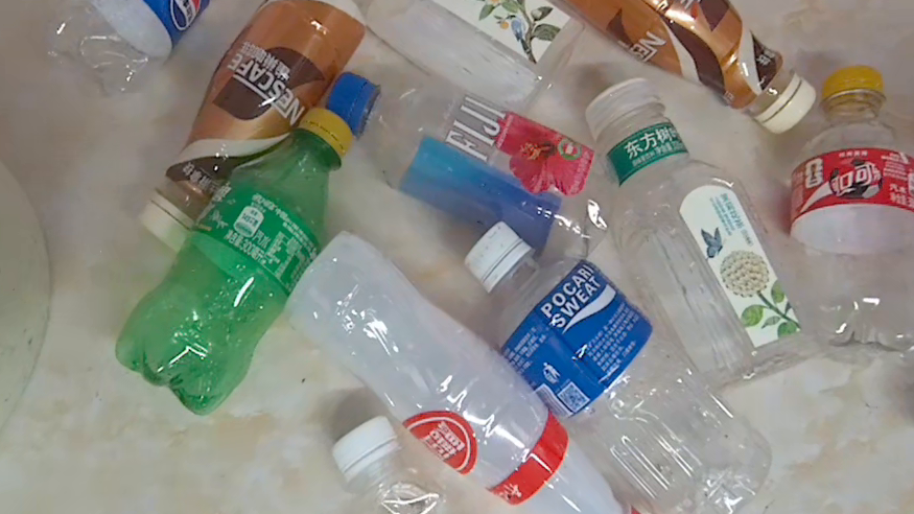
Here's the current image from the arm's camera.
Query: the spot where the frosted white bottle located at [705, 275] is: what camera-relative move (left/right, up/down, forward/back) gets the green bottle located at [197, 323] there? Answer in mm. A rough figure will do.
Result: 247 to the right, 20 up, 16 forward
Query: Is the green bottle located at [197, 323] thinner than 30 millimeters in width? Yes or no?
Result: no
